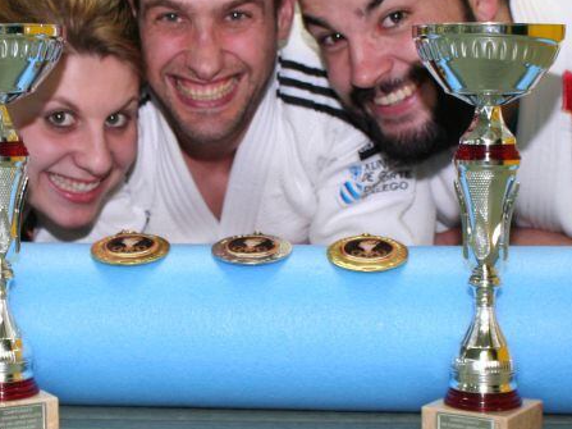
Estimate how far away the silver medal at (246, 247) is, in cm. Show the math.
Edges: (211, 252), (291, 247)
Real size ≈ 9.6 cm
Size in the image = √((291 − 211)² + (252 − 247)²) = 80 px
Focal length ≈ 1200 px
Distance = focal length × real size ÷ size in the image = 1200 × 9.6 ÷ 80 = 144.0 cm
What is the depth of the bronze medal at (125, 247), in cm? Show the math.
Edges: (90, 249), (169, 249)
Real size ≈ 9.6 cm
Size in the image = 169 − 90 = 79 px
Distance = focal length × real size ÷ size in the image = 1200 × 9.6 ÷ 79 = 145.8 cm
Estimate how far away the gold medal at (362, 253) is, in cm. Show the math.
Edges: (326, 253), (408, 253)
Real size ≈ 9.7 cm
Size in the image = 408 − 326 = 82 px
Distance = focal length × real size ÷ size in the image = 1200 × 9.7 ÷ 82 = 142.0 cm
